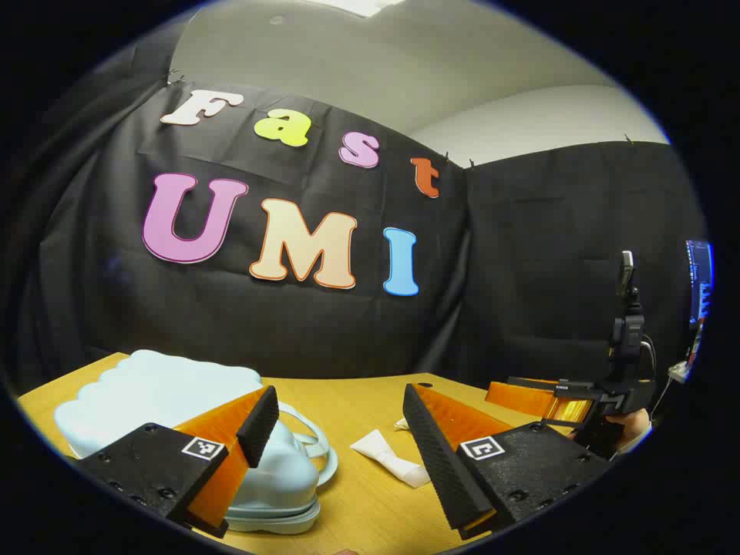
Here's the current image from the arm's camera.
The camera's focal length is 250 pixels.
Query: Tell me which of the white tube at 390,456 and the wooden tabletop at 359,401 sits nearer to the lens.
A. the wooden tabletop
B. the white tube
Result: B
Query: Where along the depth axis is point 314,151, counting from the camera?
A. 52.6 in
B. 30.5 in
C. 17.7 in
Result: B
Query: Point 449,218 and point 346,335: which one is nearer to the camera?
A. point 449,218
B. point 346,335
Result: B
Query: Point 160,203 — depth?
A. 13.7 in
B. 28.3 in
C. 40.7 in
D. 19.7 in
Result: D
Query: What depth does the camera see point 297,234 at?
A. 46.1 in
B. 120.1 in
C. 74.4 in
D. 28.6 in
Result: D
